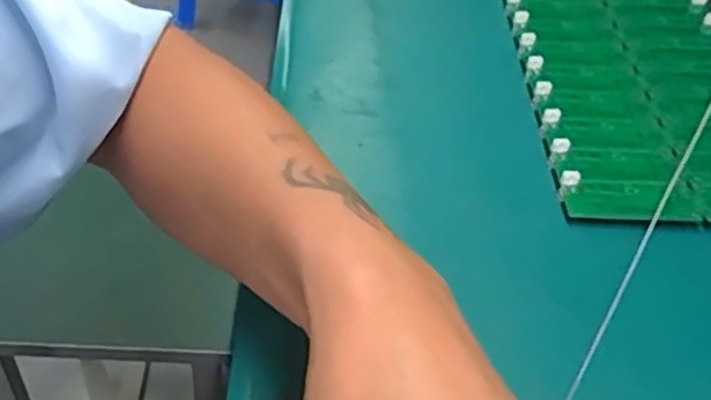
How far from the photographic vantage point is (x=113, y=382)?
1014mm

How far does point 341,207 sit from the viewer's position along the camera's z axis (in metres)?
0.253

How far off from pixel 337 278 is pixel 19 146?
8.01 inches

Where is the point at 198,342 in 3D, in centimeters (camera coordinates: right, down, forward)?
(-14.5, 13.1, 66.0)

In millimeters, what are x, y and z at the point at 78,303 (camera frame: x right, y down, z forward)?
(-263, 98, 673)

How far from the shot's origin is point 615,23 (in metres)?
0.559

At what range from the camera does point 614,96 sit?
0.496 metres

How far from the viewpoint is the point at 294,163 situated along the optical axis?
0.278m

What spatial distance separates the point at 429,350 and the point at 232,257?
4.61 inches

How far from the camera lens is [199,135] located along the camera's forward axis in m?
0.310

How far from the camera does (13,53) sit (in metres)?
0.300

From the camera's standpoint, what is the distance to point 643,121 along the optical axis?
477mm

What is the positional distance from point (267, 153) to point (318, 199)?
0.041 m

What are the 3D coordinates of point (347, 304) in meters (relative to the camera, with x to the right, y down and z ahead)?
(-0.003, 0.031, 0.218)

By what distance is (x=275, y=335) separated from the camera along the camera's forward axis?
0.322 metres
